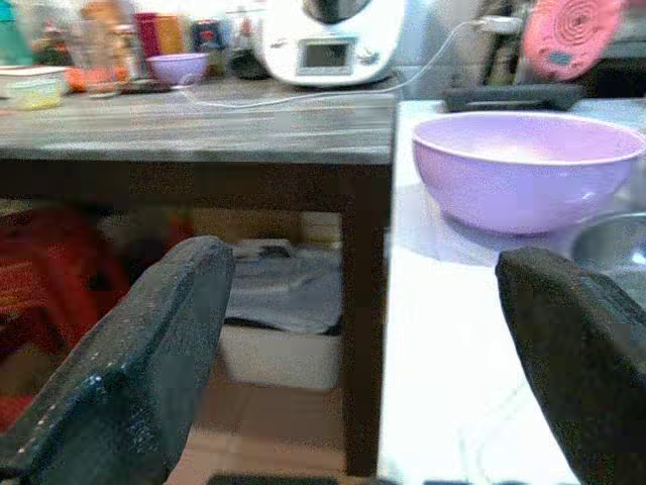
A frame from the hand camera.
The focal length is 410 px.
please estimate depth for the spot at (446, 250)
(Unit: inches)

around 10.6 in

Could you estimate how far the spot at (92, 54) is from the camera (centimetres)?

around 81.0 cm

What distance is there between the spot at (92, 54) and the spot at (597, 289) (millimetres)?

around 970 mm

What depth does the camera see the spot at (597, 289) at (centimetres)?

around 7.3 cm

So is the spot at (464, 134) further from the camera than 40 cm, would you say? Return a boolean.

false

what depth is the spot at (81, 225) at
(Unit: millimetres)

around 893 mm

